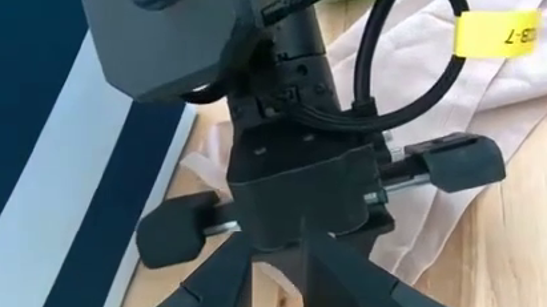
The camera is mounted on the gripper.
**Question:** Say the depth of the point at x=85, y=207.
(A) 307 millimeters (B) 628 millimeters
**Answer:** (A) 307 millimeters

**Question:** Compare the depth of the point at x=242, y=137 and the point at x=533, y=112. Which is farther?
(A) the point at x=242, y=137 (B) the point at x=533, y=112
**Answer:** (B) the point at x=533, y=112

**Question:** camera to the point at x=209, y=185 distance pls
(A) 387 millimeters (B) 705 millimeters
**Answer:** (A) 387 millimeters

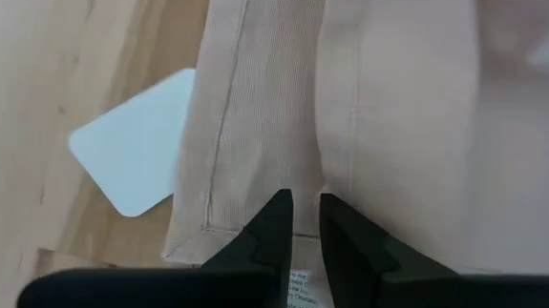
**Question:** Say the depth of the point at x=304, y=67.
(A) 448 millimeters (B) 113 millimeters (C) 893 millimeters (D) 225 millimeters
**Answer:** (B) 113 millimeters

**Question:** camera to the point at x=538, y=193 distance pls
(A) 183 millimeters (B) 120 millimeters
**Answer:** (B) 120 millimeters

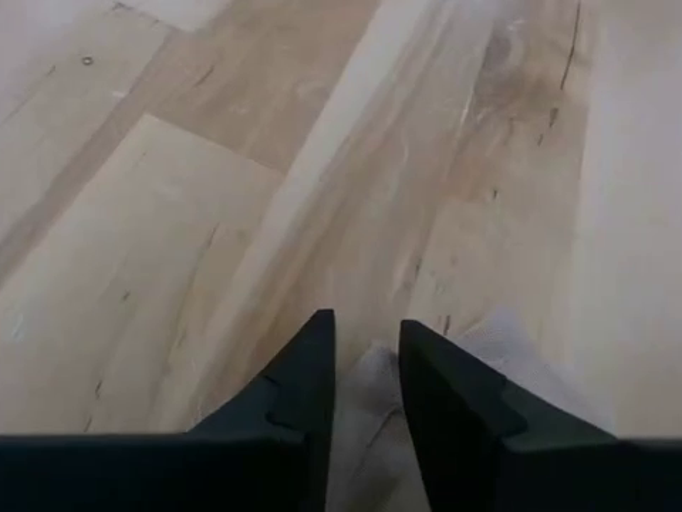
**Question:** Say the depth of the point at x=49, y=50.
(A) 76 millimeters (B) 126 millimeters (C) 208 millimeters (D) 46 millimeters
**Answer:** (B) 126 millimeters

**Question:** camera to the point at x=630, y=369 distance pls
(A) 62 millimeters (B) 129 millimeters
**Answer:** (B) 129 millimeters

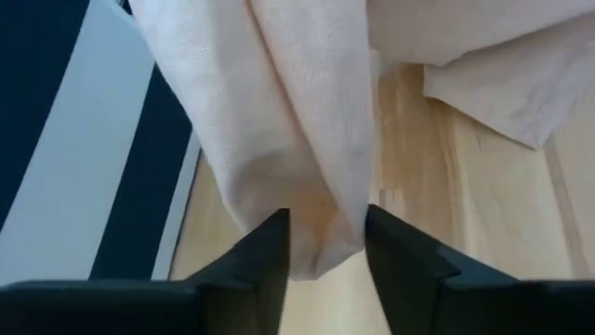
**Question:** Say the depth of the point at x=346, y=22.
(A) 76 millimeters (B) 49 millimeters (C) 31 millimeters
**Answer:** (A) 76 millimeters

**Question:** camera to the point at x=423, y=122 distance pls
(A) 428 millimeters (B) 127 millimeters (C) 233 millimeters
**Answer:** (C) 233 millimeters

